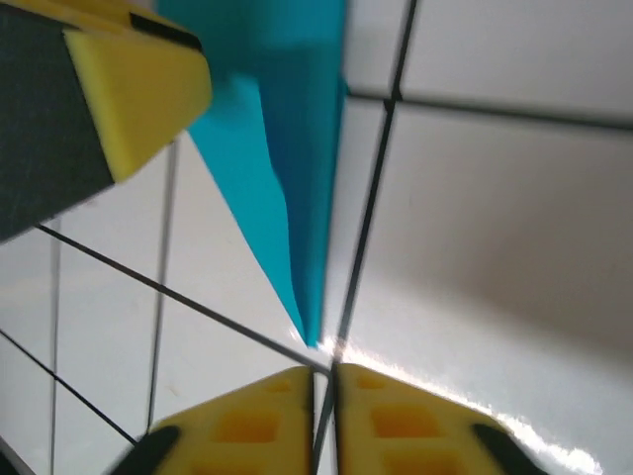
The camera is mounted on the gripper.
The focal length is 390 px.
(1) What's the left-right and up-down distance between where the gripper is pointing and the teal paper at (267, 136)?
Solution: 2.1 centimeters left and 4.2 centimeters up
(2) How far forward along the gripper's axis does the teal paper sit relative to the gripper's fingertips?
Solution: 8.2 centimeters
